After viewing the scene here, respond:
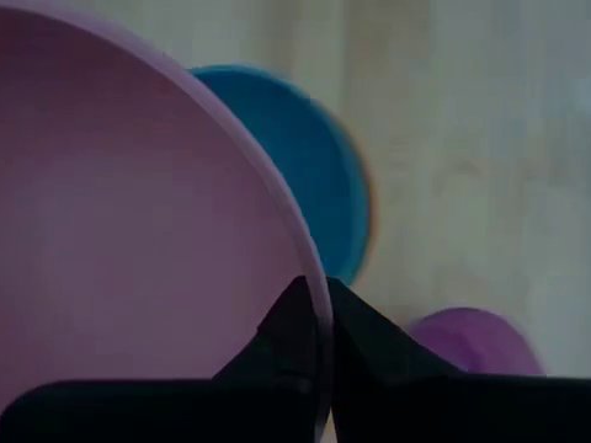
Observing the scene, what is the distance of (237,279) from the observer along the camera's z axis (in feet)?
0.390

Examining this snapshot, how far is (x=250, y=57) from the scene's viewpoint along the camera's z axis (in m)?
0.335

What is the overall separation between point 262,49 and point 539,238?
11.29 inches

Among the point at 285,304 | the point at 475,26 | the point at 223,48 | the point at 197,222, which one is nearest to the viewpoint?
the point at 285,304

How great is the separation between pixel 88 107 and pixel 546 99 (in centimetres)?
40.2

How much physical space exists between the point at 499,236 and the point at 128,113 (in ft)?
1.083

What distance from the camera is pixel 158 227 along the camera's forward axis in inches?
4.77

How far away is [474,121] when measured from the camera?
36.4cm

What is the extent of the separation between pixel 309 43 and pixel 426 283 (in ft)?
0.734

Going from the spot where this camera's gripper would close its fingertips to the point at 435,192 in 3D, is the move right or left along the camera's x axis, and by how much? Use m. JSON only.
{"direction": "right", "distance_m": 0.113}

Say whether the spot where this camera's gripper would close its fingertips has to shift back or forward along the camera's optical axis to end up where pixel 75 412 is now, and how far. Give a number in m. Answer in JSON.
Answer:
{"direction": "back", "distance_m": 0.074}

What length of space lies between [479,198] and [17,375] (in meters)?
0.344

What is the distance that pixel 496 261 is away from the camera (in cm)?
34.8

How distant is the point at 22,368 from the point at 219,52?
0.280 m

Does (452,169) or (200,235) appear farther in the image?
(452,169)

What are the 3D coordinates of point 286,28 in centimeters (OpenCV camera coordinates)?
(-0.8, -16.4, 34.4)

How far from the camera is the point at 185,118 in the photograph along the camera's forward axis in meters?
0.106

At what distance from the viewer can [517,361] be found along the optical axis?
303mm

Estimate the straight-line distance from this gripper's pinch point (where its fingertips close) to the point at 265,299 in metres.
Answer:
0.015

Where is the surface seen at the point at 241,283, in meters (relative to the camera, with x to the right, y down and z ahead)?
(-0.016, 0.018, 0.119)

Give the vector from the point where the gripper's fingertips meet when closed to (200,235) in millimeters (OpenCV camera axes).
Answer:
(-33, -15, 10)

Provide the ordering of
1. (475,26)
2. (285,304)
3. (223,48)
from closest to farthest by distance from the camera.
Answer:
(285,304) → (223,48) → (475,26)

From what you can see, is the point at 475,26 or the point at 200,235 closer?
the point at 200,235

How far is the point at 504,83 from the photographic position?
0.374 m

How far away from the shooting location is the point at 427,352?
6.5cm

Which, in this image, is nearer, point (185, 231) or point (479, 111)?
point (185, 231)

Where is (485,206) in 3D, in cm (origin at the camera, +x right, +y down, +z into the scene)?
(16.2, -1.3, 35.4)
